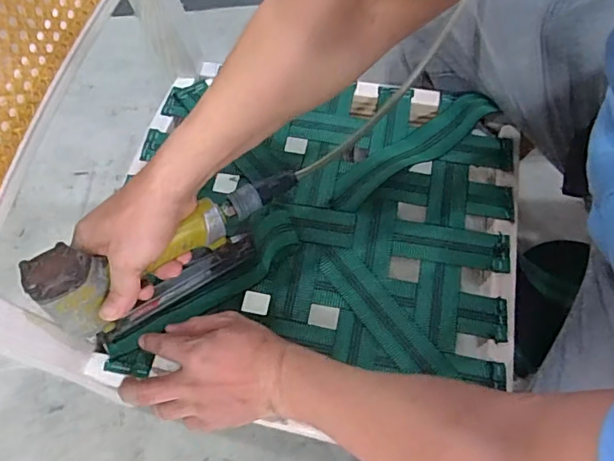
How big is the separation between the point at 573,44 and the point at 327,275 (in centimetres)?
36.1

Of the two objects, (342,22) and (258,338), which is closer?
(342,22)

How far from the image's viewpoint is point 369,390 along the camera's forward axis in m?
0.383

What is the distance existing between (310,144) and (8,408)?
0.742 m

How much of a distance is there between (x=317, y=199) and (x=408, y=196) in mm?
108

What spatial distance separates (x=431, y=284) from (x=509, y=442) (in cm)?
26.5

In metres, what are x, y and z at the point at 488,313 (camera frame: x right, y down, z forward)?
(0.193, 0.088, 0.536)

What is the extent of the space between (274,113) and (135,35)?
0.967 m

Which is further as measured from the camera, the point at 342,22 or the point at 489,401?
the point at 342,22

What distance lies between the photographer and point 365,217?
58.2cm

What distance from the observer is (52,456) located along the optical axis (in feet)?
2.766

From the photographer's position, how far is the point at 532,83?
0.572 m

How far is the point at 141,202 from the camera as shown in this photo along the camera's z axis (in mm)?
405

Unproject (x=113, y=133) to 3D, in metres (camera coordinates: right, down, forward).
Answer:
(-0.433, -0.217, 1.118)

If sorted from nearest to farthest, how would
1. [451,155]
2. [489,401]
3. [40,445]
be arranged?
[489,401] < [451,155] < [40,445]

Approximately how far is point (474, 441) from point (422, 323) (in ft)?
0.759

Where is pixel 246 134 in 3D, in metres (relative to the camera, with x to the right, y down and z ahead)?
(-0.049, -0.077, 0.407)

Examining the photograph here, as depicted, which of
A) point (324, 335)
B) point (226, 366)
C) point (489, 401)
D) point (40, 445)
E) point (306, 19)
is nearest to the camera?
point (489, 401)

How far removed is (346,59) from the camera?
1.292 ft

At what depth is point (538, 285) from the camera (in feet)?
3.025

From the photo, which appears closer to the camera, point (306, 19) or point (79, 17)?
point (306, 19)

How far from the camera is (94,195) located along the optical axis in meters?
1.077

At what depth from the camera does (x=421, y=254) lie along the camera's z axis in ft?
1.845
